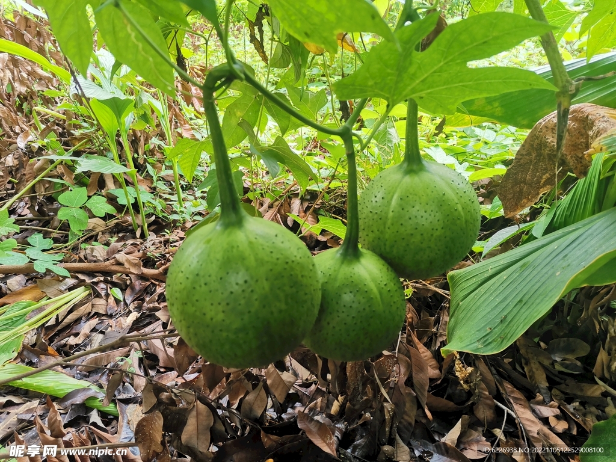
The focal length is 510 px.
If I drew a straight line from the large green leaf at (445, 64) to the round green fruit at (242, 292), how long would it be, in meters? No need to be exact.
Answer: approximately 0.20 m
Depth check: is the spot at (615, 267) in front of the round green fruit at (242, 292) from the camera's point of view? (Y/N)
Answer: N
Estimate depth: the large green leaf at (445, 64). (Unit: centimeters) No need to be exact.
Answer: approximately 34 cm
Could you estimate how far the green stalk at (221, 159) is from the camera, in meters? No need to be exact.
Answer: approximately 0.32 m
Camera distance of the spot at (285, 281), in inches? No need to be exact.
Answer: approximately 13 in
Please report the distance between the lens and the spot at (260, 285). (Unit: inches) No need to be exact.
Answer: approximately 12 in
